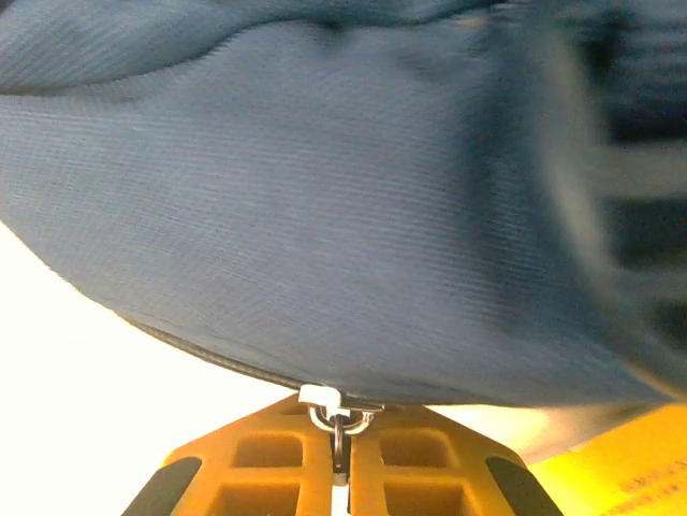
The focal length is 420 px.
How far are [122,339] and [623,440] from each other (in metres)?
0.24

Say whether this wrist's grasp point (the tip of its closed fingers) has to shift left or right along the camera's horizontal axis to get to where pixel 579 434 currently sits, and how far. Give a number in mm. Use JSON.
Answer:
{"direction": "right", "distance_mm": 74}

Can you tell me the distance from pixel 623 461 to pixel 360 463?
0.11m

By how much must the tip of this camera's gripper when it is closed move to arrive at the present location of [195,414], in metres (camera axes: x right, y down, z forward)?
(-0.072, 0.044, 0.113)

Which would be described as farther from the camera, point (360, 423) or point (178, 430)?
point (178, 430)

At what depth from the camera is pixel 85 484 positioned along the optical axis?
0.22 m

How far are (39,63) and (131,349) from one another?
20.3 cm

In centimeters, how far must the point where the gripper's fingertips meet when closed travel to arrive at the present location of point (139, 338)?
17.9

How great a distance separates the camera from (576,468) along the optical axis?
128mm

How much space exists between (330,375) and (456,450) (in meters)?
0.02

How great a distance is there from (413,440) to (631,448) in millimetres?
95

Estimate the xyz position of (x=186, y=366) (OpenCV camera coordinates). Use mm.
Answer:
(-79, 56, 215)

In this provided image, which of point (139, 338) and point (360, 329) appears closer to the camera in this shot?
point (360, 329)

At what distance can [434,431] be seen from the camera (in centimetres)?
7.1

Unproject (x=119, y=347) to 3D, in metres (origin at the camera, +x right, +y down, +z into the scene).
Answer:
(-0.125, 0.052, 0.237)

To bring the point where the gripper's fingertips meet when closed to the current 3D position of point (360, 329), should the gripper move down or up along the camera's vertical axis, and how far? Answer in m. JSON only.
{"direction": "up", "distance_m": 0.024}

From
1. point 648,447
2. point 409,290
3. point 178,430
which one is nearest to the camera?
point 409,290

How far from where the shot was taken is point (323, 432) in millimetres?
71

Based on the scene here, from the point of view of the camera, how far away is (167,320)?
67mm

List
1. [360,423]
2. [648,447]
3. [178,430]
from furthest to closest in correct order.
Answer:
[178,430], [648,447], [360,423]

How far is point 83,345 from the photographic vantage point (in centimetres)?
24.9

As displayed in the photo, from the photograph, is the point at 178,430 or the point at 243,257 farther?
the point at 178,430

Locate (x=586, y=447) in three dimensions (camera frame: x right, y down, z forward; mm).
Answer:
(76, 59, 129)

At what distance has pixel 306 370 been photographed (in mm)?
63

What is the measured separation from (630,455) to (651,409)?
0.050 feet

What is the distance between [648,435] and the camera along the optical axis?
4.89 inches

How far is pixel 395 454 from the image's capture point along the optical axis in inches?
2.88
